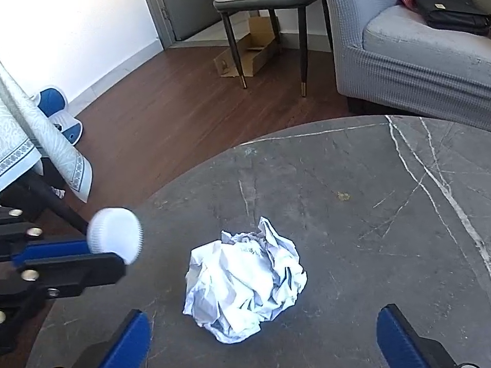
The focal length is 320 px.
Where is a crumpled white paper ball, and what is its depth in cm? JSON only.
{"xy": [244, 281], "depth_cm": 13.5}
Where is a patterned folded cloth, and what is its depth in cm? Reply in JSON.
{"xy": [5, 117], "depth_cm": 39.8}
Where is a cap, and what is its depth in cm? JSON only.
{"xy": [116, 234], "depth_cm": 14.6}
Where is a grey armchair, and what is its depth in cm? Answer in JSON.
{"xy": [443, 40], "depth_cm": 65.9}
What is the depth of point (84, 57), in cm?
153.1
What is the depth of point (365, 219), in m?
0.18
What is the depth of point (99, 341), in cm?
15.9
